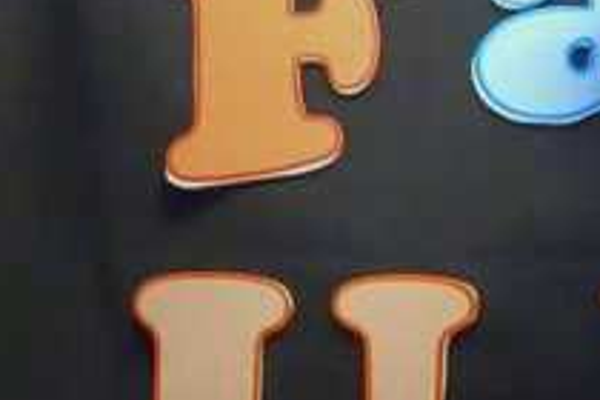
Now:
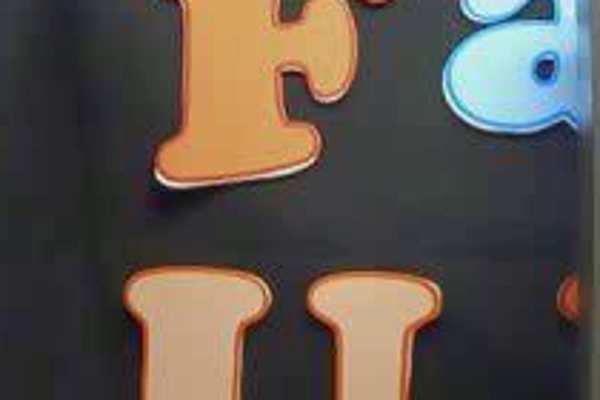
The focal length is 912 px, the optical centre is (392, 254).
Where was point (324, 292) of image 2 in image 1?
[350, 297]
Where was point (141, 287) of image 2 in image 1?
[151, 294]
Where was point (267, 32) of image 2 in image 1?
[283, 22]
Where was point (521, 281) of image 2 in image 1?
[562, 282]
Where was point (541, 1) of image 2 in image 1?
out of view
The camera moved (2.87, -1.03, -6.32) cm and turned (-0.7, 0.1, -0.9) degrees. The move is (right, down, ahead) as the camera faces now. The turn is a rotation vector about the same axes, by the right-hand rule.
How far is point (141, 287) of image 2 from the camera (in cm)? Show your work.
In image 1: (151, 294)
Lens distortion: too large to triangulate
Depth ≈ 97.3 cm
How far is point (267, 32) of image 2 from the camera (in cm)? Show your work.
In image 1: (283, 22)
Lens distortion: too large to triangulate
Depth ≈ 101.4 cm
